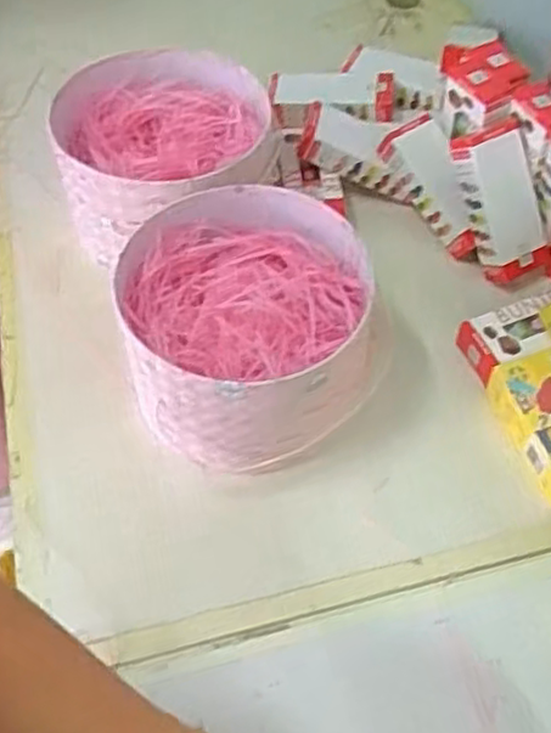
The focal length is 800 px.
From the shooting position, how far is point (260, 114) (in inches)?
34.22

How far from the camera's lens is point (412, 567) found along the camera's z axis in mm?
677

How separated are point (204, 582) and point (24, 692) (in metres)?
0.318

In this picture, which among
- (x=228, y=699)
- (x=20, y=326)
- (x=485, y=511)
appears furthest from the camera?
(x=20, y=326)

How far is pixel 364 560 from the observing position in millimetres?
680

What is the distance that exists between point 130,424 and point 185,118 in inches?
14.03

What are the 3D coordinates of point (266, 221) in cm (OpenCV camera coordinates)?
(-0.8, -13.9, 76.8)

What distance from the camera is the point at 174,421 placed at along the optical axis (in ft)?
2.263

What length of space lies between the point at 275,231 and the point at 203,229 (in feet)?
0.227

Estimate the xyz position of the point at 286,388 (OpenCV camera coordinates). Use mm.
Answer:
(9, 17, 628)

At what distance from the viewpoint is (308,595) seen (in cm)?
66.3

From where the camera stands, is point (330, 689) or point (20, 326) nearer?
point (330, 689)

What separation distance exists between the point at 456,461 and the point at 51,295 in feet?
1.500

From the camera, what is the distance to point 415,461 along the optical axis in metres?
0.744

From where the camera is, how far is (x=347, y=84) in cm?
104.6

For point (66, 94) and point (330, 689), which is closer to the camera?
point (330, 689)

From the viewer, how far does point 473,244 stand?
0.869 meters

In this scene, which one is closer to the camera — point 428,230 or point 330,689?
point 330,689

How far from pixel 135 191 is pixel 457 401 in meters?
0.372

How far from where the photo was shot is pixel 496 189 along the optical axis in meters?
0.830

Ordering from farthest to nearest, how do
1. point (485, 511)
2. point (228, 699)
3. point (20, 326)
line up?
point (20, 326) → point (485, 511) → point (228, 699)

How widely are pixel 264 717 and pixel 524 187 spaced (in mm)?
573

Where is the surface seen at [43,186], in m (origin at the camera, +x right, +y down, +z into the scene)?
(-0.266, -0.207, 0.927)
